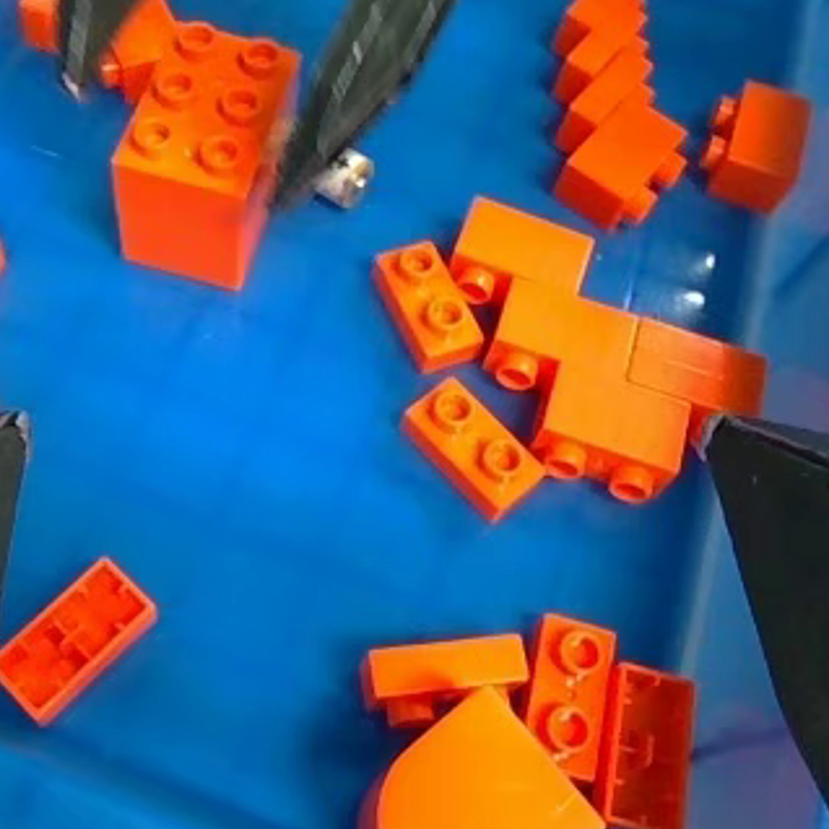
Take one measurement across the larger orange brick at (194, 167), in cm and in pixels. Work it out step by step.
True size ≈ 5.3 cm
Edge pixels: (166, 271), (230, 35)
Size in pixels = sqrt((230 - 166)^2 + (271 - 35)^2) = 245 px
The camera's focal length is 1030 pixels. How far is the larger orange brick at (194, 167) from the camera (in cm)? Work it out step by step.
Distance = focal length * true size / size in pixels = 1030 * 5.3 / 245 = 22.3 cm
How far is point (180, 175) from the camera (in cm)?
20.6
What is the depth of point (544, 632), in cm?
19.3
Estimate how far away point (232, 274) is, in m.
0.228
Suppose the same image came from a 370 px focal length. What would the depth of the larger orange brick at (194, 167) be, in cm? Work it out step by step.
Distance = focal length * true size / size in pixels = 370 * 5.3 / 245 = 8.0 cm
